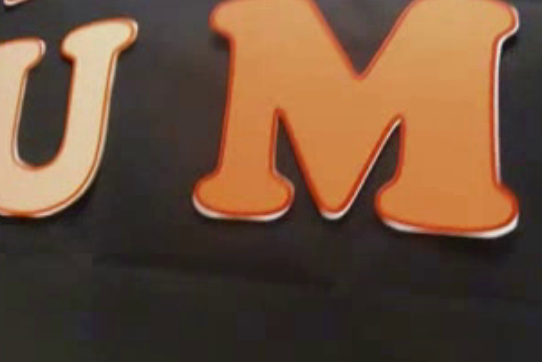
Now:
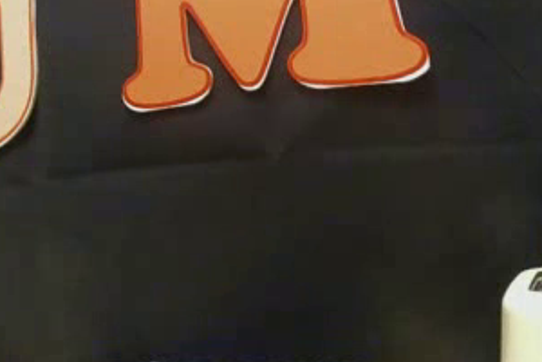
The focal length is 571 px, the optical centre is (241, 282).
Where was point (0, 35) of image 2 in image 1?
[70, 94]
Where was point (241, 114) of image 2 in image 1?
[314, 239]
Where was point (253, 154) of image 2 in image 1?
[318, 283]
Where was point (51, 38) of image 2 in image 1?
[123, 110]
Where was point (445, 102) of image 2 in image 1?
[518, 258]
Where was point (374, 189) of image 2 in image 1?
[435, 333]
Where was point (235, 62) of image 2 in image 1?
[321, 184]
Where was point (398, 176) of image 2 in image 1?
[460, 324]
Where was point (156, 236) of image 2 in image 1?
[198, 341]
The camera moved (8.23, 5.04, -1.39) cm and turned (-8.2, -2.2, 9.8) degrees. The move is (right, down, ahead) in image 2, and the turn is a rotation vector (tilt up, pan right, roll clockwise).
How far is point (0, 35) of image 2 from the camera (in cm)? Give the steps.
Same point in image 1: (70, 94)
Lens distortion: too large to triangulate
Depth: about 67.6 cm
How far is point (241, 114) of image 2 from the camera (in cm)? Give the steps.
Same point in image 1: (314, 239)
Lens distortion: too large to triangulate
Depth: about 58.6 cm
